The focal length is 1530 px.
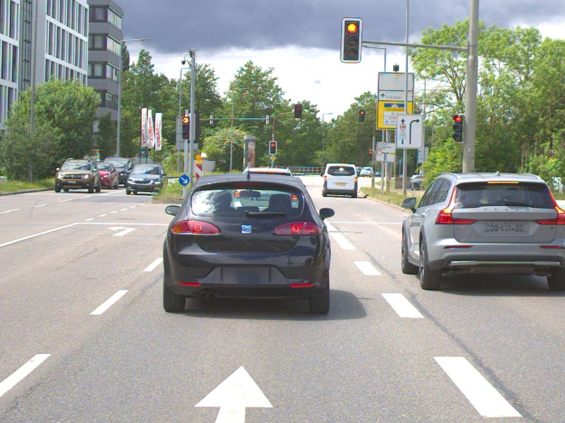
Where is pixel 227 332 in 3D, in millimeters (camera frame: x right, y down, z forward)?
(-514, 1121, 14213)

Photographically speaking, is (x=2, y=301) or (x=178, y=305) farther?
(x=2, y=301)

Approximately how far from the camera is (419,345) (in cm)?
1331

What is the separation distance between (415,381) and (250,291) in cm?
402

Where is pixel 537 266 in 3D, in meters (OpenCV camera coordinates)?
(3.00, 0.64, 17.92)

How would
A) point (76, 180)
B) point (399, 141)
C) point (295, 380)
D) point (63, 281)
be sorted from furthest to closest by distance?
point (399, 141) > point (76, 180) > point (63, 281) > point (295, 380)

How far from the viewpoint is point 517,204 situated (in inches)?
708

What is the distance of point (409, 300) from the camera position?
17.7 metres

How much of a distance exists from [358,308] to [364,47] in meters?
31.1

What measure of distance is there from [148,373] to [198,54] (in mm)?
53847

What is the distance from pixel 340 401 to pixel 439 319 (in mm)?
5741

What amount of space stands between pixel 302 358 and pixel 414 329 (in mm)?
2622

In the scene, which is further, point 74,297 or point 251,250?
point 74,297

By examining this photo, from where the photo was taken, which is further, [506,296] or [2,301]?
[506,296]

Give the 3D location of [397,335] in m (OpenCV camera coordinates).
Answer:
(1.06, 1.14, 14.06)

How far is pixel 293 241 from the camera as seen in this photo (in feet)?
49.0

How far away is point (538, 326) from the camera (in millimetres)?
15019

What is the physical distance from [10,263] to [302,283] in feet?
30.0

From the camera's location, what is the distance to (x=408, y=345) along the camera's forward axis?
43.6 ft

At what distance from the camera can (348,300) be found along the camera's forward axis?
58.2 feet

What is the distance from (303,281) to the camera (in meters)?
14.8

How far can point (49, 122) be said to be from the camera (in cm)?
8007

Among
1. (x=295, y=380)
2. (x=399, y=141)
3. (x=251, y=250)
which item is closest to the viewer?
(x=295, y=380)
